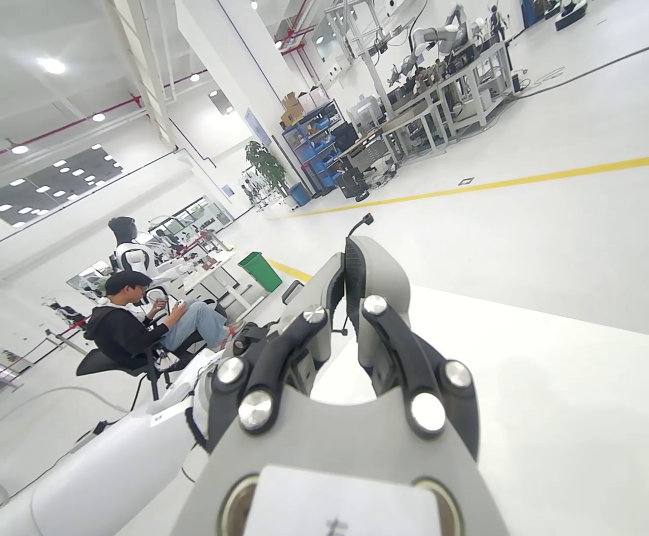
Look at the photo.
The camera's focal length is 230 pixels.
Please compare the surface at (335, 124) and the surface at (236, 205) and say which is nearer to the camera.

The surface at (335, 124)

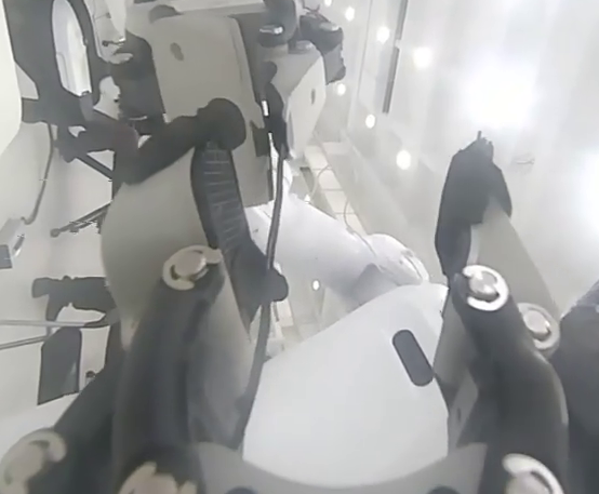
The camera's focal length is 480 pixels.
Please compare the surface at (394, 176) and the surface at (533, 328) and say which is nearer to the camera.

The surface at (533, 328)

